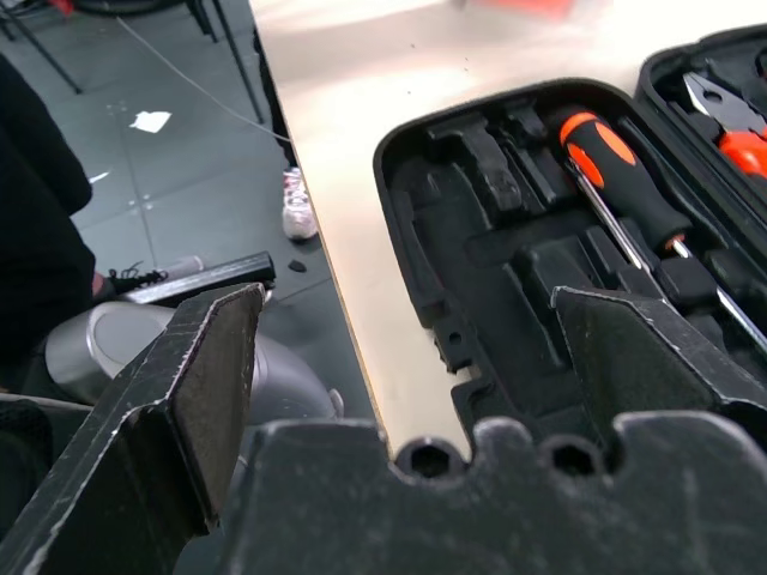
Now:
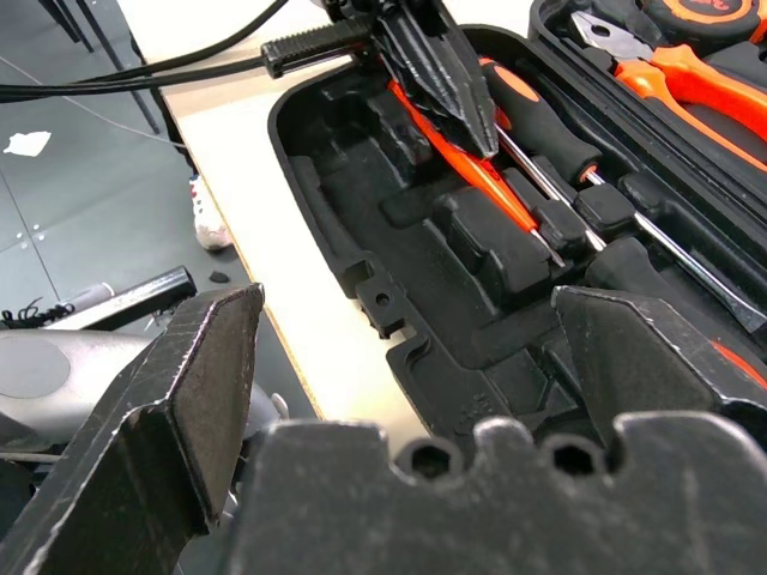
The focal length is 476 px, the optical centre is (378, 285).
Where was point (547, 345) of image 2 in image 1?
hidden
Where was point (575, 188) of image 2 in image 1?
[659, 256]
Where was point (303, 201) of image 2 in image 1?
[396, 235]
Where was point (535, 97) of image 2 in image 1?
[632, 159]
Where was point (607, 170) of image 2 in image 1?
[694, 242]
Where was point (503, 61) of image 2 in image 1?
[605, 119]
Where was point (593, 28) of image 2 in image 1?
[705, 93]
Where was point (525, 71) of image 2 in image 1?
[627, 132]
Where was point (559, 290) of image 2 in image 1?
on the gripper
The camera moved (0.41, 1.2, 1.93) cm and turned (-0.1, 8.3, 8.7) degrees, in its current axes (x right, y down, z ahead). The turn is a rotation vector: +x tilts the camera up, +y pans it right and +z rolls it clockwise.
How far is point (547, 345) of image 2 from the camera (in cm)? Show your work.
Match in image 1: hidden, so can't triangulate
Depth ≈ 16.5 cm
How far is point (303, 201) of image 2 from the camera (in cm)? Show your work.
Match in image 1: (396, 235)
Lens distortion: small
With the camera's turn undone = (396, 235) rotated by (0.1, -8.3, -8.7) degrees = (319, 237)
Disparity in y = 237 - 201 = 36 px
Pixels from centre = 237 - 285 = -48 px
Depth = (focal length * move down - pixels from centre * move ahead) / disparity = (476 * 1.2 - (-48) * 1.93) / 36 = (571.2 - (-92.64)) / 36 = 663.84 / 36 = 18.4 cm
